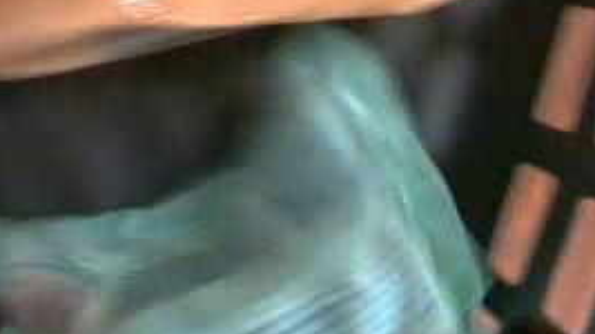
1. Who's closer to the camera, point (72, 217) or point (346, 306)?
Point (346, 306).
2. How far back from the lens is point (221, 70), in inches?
7.7 inches.
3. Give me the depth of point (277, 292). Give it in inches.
6.6 inches.
